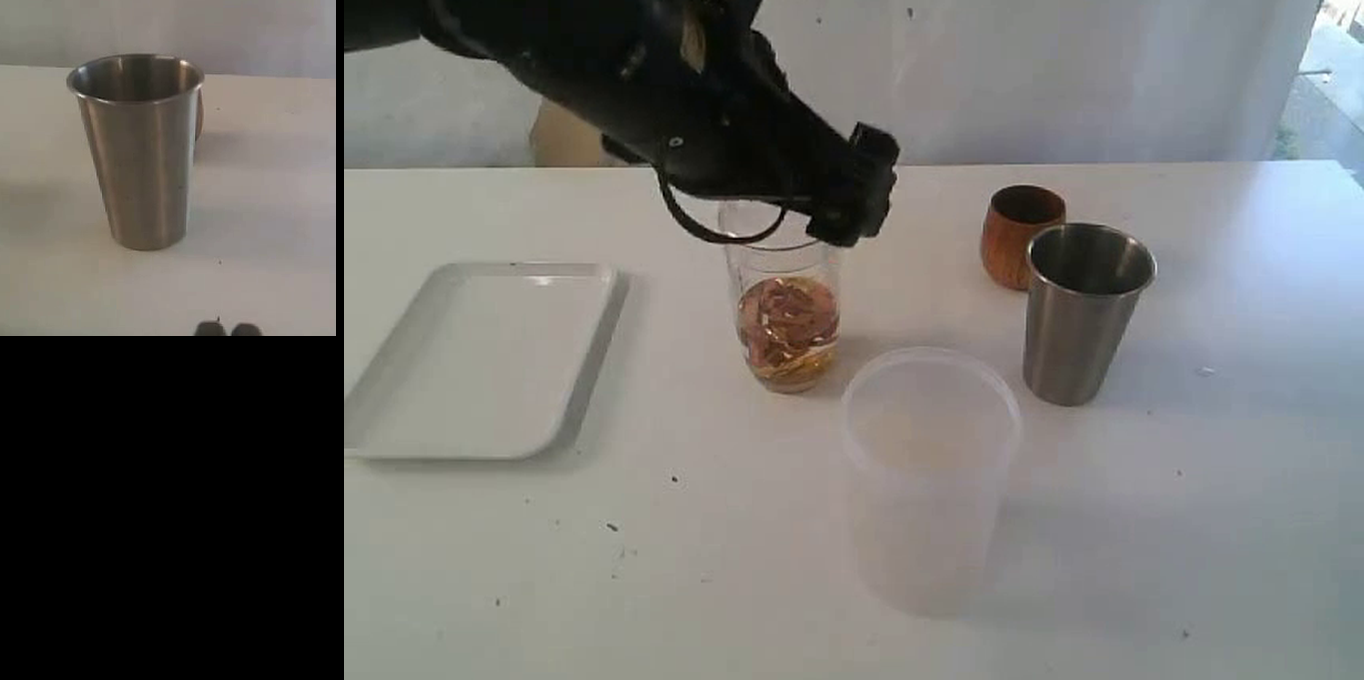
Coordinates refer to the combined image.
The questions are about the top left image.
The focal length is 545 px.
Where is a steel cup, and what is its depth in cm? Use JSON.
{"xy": [137, 145], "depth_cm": 34.1}
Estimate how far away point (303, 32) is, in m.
0.717
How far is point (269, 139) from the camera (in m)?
0.566
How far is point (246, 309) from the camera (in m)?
0.355
